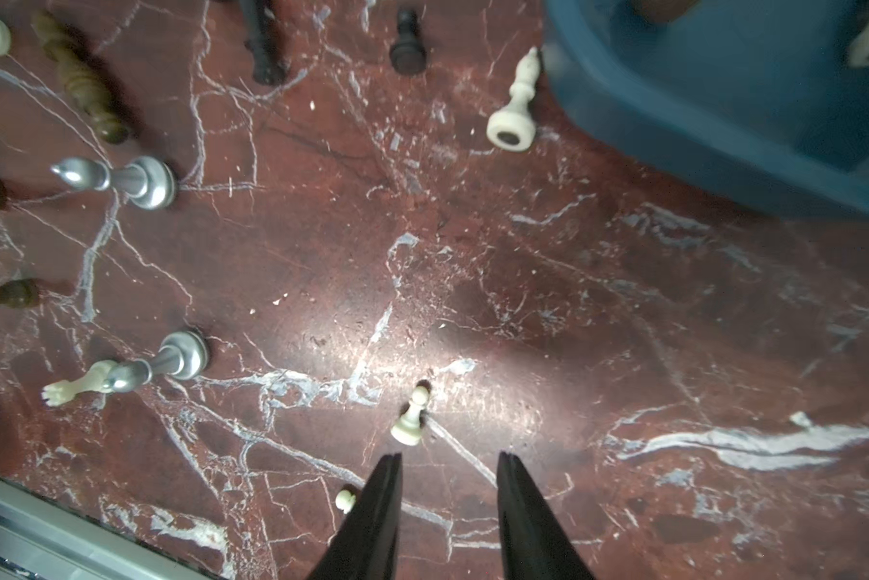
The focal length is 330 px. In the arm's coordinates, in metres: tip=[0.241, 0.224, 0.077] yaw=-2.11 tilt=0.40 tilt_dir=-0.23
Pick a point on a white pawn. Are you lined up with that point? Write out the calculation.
White pawn: pixel (412, 417)
Going straight down, the gripper lands at: (466, 382)
Offset right in the picture ~ -0.026 m
Offset up in the picture ~ -0.015 m
Picture right, in the arm's axes = (cos(yaw), sin(yaw)) = (cos(-2.11), sin(-2.11)) = (-0.513, -0.858)
Picture up, in the arm's axes = (-sin(yaw), cos(yaw)) = (0.858, -0.513)
Move = offset right * picture right + offset up * picture up = -0.026 * (-0.513, -0.858) + (-0.015) * (0.858, -0.513) = (0.000, 0.030) m
Goal = tip + move = (0.241, 0.224) + (0.000, 0.030) = (0.241, 0.254) m
Length of the move = sqrt(0.000**2 + 0.030**2) = 0.030 m
Lined up (within 0.02 m)? 0.030 >= 0.02, so no
